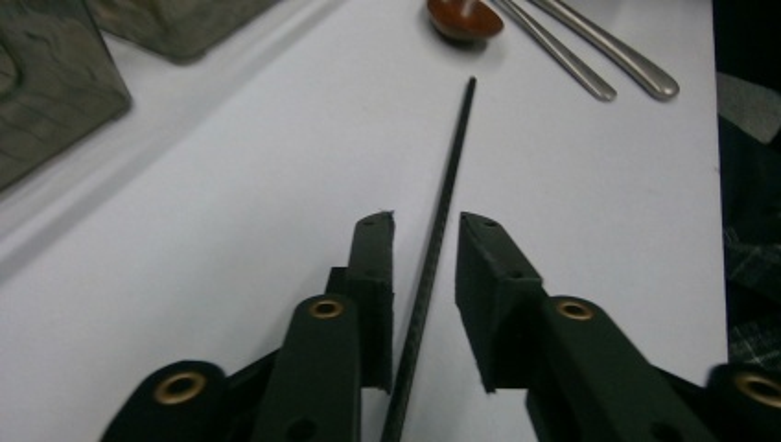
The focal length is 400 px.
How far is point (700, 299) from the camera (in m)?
0.156
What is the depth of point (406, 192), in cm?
17.2
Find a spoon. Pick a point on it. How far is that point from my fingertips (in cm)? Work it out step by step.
Where the fingertips would meet: pixel (424, 247), depth ~ 11.4 cm
Spoon: pixel (465, 21), depth ~ 22.6 cm
Ahead = object depth - fingertip depth = 22.6 - 11.4 = 11.2 cm
Right of the fingertips ~ 3.3 cm
Down from the fingertips ~ -12.1 cm
Distance = sqrt(ahead**2 + right**2 + down**2) = sqrt(11.2**2 + 3.3**2 + (-12.1)**2) = 16.8 cm
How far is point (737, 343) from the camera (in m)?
0.222
